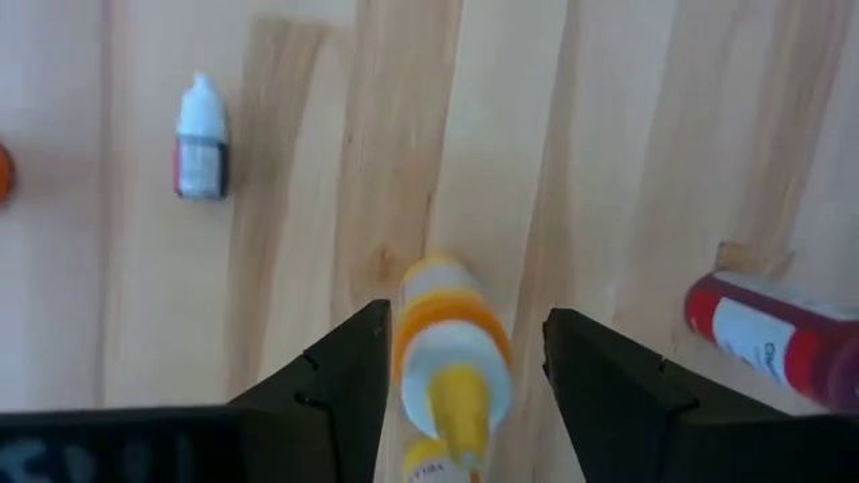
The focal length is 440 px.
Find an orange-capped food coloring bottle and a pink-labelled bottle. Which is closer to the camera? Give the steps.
Orange-capped food coloring bottle: at (470, 350), depth: about 10.6 cm
Pink-labelled bottle: at (792, 334), depth: about 14.7 cm
Comparison: 10.6 < 14.7
Closer: orange-capped food coloring bottle
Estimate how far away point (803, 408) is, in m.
0.216
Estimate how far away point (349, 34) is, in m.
0.179
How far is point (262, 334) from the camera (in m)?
0.198
